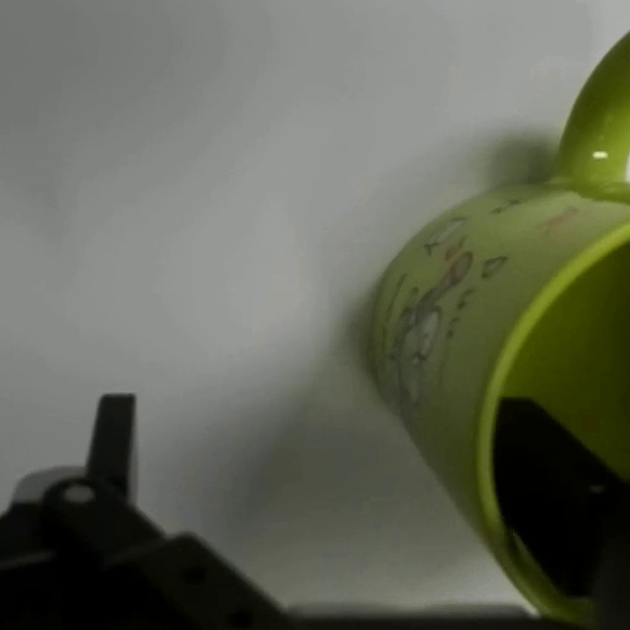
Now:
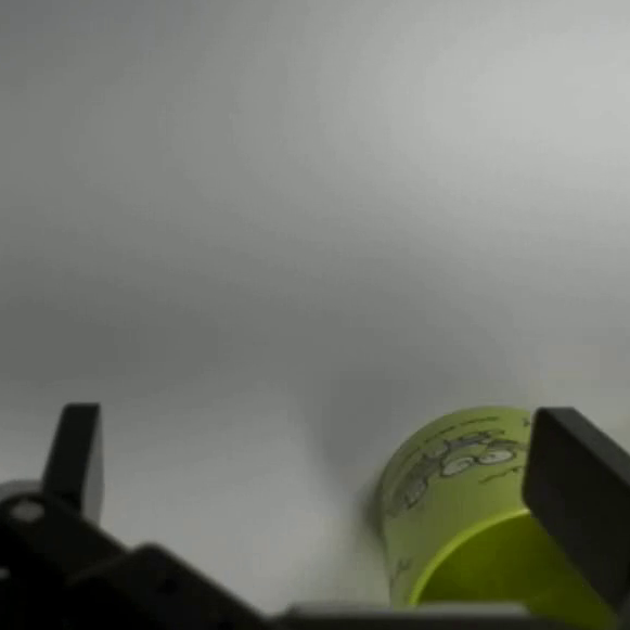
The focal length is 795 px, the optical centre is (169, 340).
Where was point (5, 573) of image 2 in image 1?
on the gripper
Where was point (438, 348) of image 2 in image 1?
out of view
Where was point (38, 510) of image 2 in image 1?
on the gripper
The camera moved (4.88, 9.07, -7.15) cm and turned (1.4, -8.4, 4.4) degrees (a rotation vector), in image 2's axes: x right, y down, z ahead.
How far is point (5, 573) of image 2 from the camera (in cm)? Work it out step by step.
In image 1: it moves with the camera, so can't triangulate
Depth: about 11.0 cm
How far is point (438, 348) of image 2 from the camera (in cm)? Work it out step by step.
In image 1: out of view, so can't triangulate
Depth: about 29.9 cm
